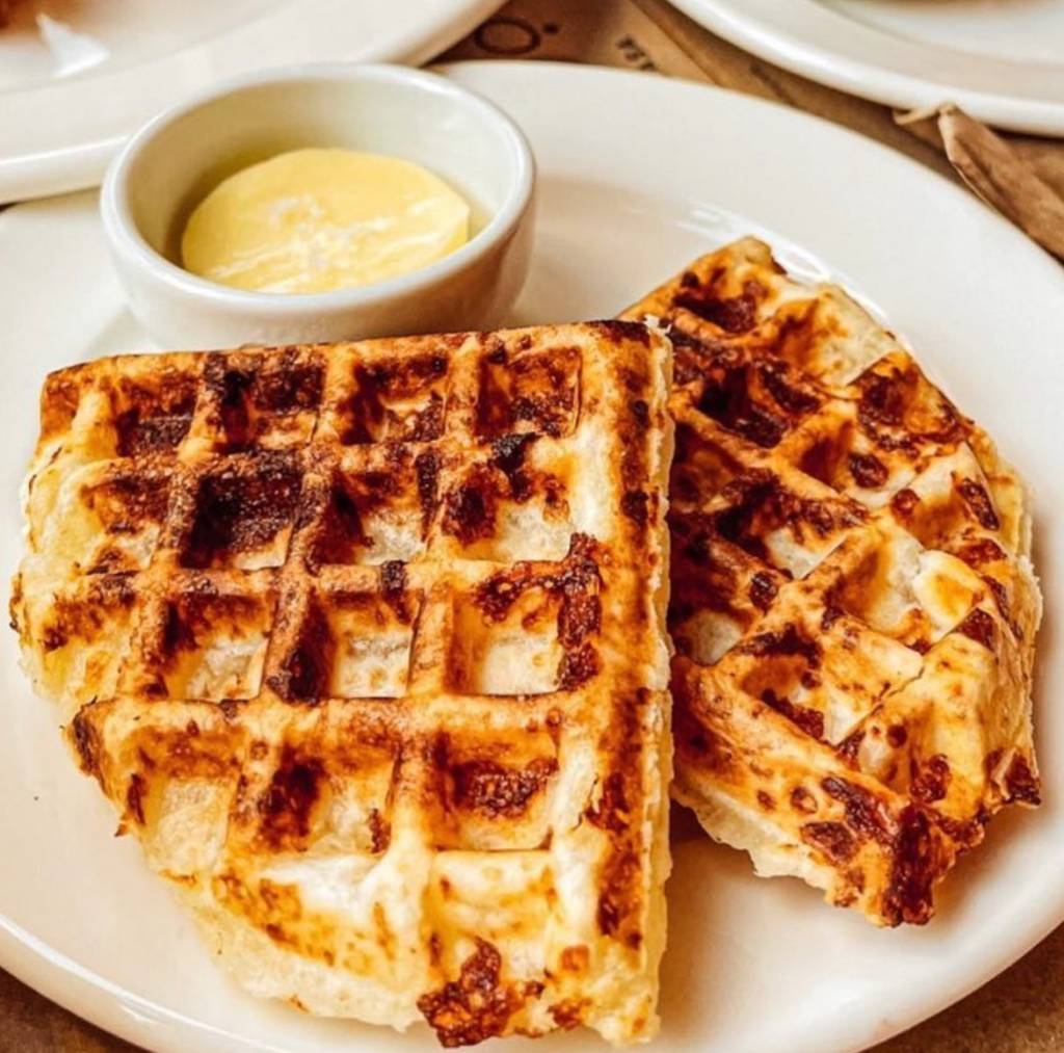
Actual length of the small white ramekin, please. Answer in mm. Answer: 70
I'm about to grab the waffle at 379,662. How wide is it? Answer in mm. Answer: 82
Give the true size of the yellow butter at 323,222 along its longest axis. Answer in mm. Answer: 47
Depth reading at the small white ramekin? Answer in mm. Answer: 371
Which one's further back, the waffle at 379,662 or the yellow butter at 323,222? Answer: yellow butter
